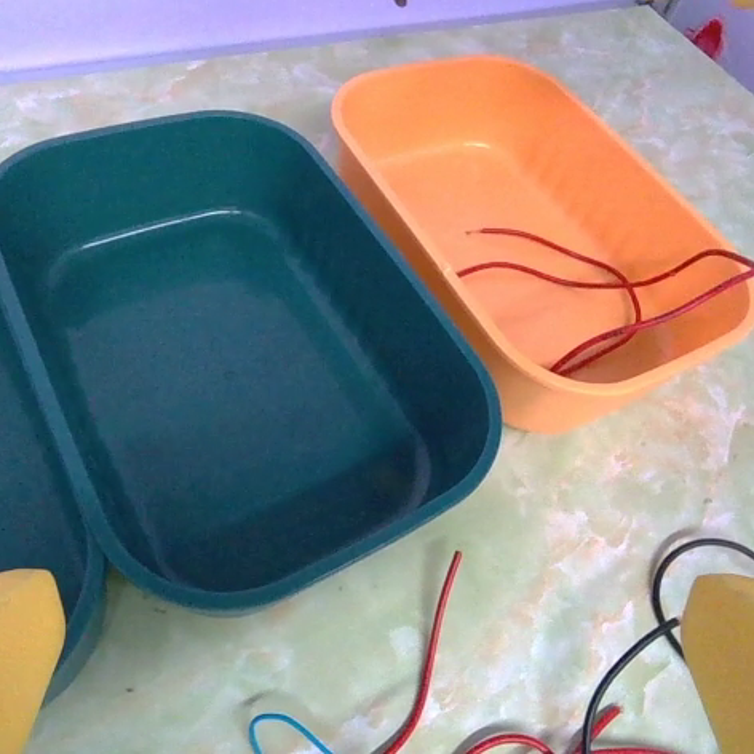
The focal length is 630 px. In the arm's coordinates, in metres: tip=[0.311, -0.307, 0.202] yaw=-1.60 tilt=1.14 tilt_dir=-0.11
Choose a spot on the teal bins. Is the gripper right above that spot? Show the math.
Teal bins: at (238, 403)
Spot straight below the gripper: (293, 718)
Gap right in the picture: about -0.038 m
Gap up in the picture: about 0.135 m
Picture right, in the arm's axes = (cos(yaw), sin(yaw)) = (cos(-1.60), sin(-1.60)) = (-0.029, -1.000)
Picture up, in the arm's axes = (-sin(yaw), cos(yaw)) = (1.000, -0.029)
Move = gap right * picture right + gap up * picture up = -0.038 * (-0.029, -1.000) + 0.135 * (1.000, -0.029) = (0.136, 0.034) m
Goal = tip + move = (0.311, -0.307) + (0.136, 0.034) = (0.447, -0.273) m
Distance to move = sqrt(0.136^2 + 0.034^2) = 0.140 m
Lined up (within 0.02 m)? 0.140 >= 0.02, so no
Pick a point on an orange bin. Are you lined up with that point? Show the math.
Orange bin: at (604, 395)
Spot straight below the gripper: (293, 718)
Gap right in the picture: about 0.121 m
Gap up in the picture: about 0.119 m
Picture right, in the arm's axes = (cos(yaw), sin(yaw)) = (cos(-1.60), sin(-1.60)) = (-0.029, -1.000)
Picture up, in the arm's axes = (-sin(yaw), cos(yaw)) = (1.000, -0.029)
Move = gap right * picture right + gap up * picture up = 0.121 * (-0.029, -1.000) + 0.119 * (1.000, -0.029) = (0.115, -0.124) m
Goal = tip + move = (0.311, -0.307) + (0.115, -0.124) = (0.426, -0.431) m
Distance to move = sqrt(0.115^2 + (-0.124)^2) = 0.169 m
Lined up (within 0.02 m)? 0.169 >= 0.02, so no
